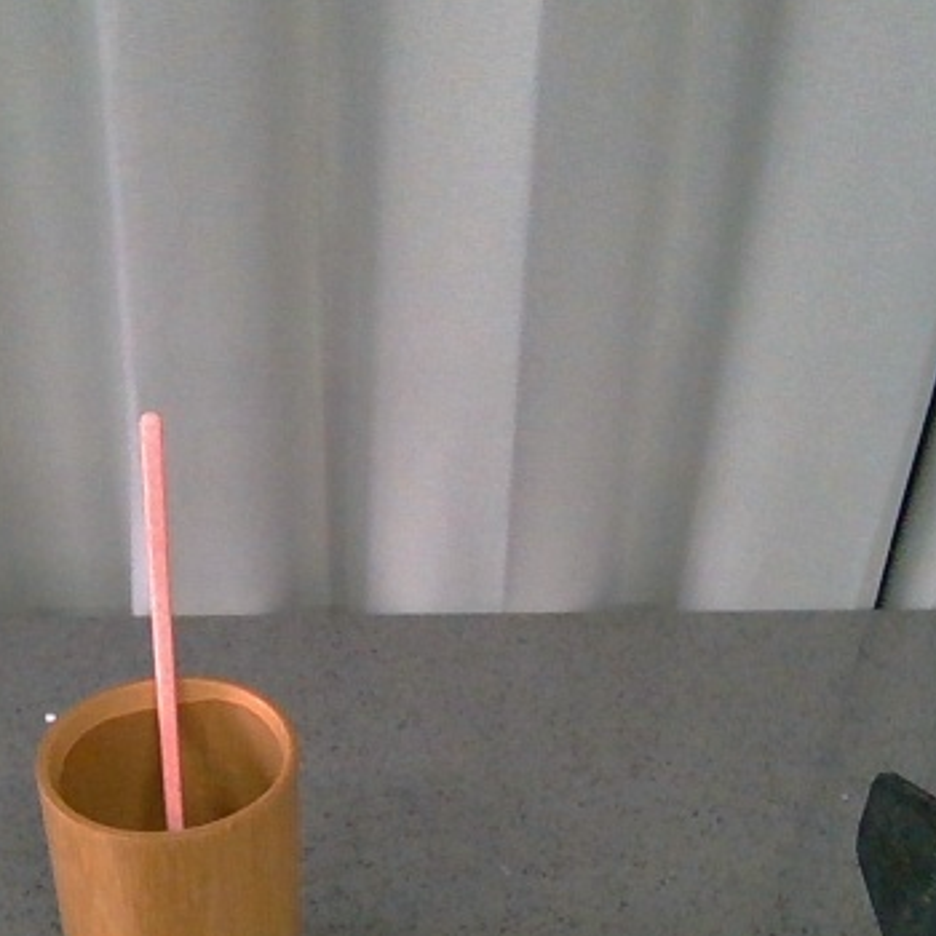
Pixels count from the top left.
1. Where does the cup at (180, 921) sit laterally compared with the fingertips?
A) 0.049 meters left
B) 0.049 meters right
A
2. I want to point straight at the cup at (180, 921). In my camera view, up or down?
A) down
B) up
A
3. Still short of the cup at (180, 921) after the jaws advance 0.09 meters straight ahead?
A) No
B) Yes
B
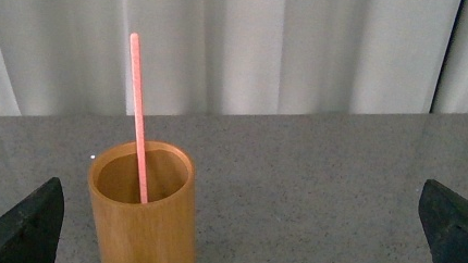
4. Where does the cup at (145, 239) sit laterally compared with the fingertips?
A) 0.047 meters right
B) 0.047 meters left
B
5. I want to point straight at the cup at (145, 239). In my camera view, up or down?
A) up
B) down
B
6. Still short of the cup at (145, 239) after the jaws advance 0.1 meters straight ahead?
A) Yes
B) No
A
